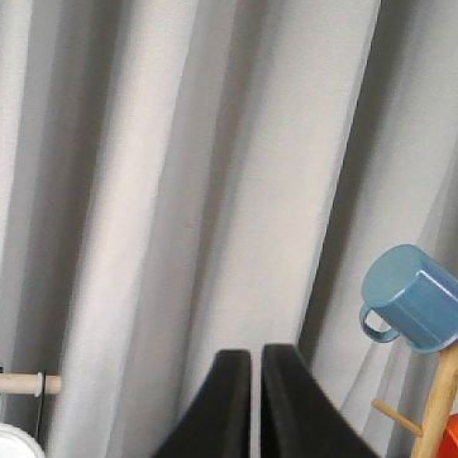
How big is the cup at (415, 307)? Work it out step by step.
Actual size ≈ 9.5 cm
Opposite edges: (366, 273), (457, 337)
Size in pixels = √((457 − 366)² + (337 − 273)²) = 111 px
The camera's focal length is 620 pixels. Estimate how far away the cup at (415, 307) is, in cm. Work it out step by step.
Distance = focal length × actual size / size in pixels = 620 × 9.5 / 111 = 53.1 cm
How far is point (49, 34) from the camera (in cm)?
49.5
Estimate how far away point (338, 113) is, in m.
0.598
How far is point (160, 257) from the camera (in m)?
0.577
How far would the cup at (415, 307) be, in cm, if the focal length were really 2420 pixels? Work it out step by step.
Distance = focal length × actual size / size in pixels = 2420 × 9.5 / 111 = 207.1 cm
